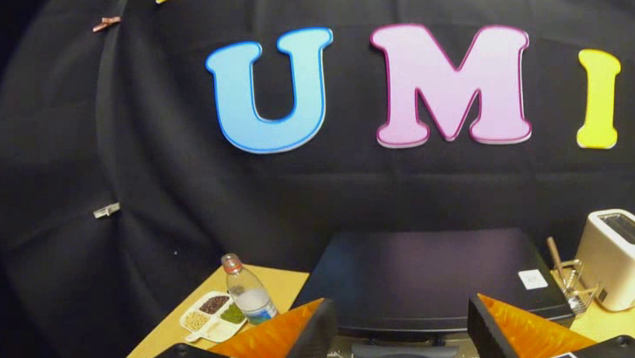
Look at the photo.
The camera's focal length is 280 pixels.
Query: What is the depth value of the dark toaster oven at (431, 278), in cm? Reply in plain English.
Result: The range from the camera to the dark toaster oven at (431, 278) is 31.5 centimeters.
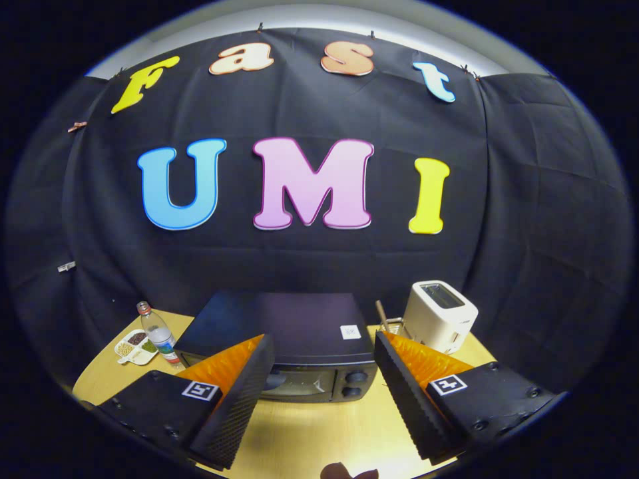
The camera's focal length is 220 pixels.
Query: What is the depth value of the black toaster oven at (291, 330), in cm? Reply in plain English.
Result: The range from the camera to the black toaster oven at (291, 330) is 33.4 centimeters.
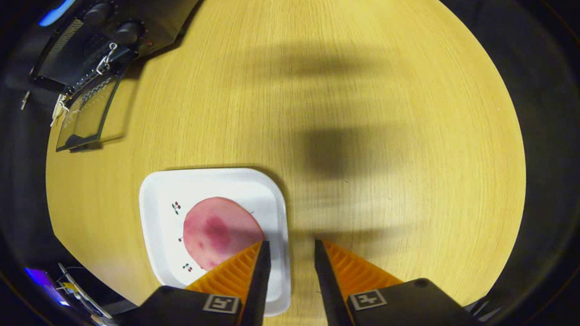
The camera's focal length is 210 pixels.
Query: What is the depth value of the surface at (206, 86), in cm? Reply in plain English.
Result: The range from the camera to the surface at (206, 86) is 19.1 centimeters.
